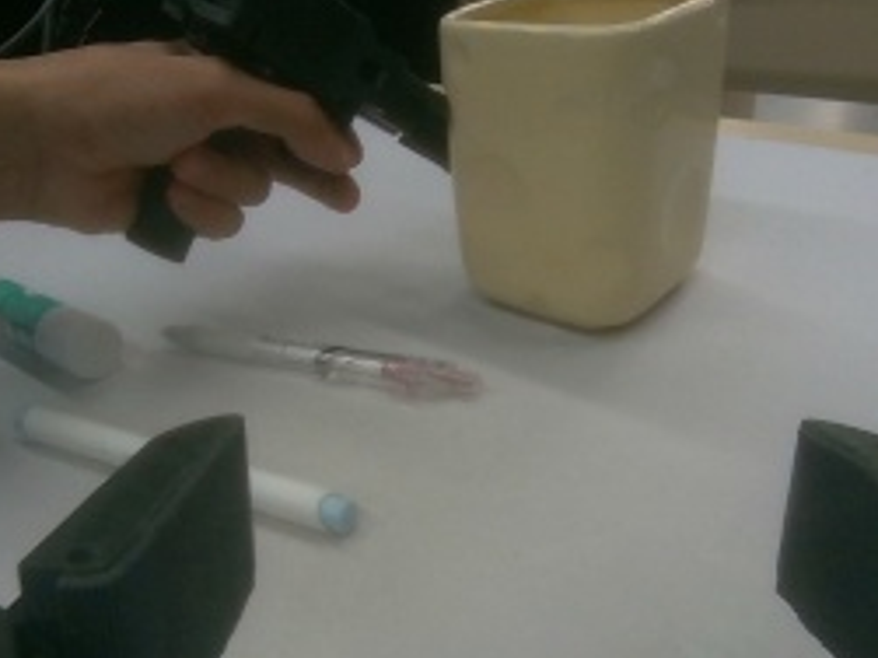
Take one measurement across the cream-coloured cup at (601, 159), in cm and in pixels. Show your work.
Real size ≈ 9.8 cm
Opposite edges: (452, 159), (711, 159)
Apparent size = 711 − 452 = 259 px
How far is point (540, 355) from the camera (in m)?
0.294
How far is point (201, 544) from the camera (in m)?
0.080
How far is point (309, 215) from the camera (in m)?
0.430
